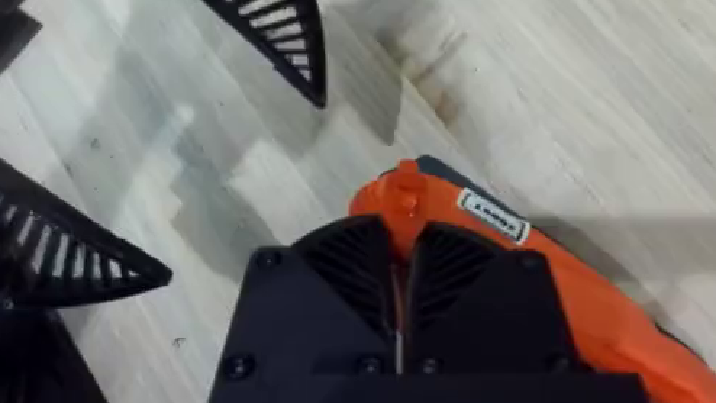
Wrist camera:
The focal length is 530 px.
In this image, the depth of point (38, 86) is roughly 0.401 meters.
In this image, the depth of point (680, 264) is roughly 0.282 meters.
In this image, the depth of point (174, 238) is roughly 0.365 meters.
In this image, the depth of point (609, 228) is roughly 0.293 meters.
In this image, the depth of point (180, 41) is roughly 0.373 meters.
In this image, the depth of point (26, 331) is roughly 0.368 meters.
